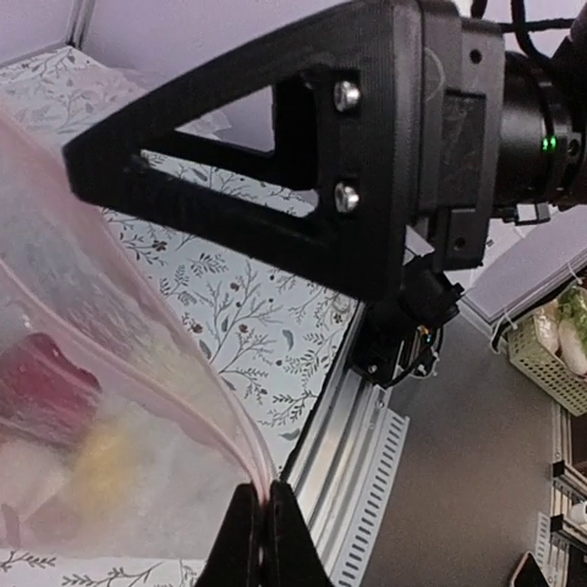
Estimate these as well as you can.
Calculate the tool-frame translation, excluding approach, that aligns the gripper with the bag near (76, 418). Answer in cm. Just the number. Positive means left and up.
[15.3, -14.3]
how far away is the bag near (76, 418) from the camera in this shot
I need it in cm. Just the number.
30.9
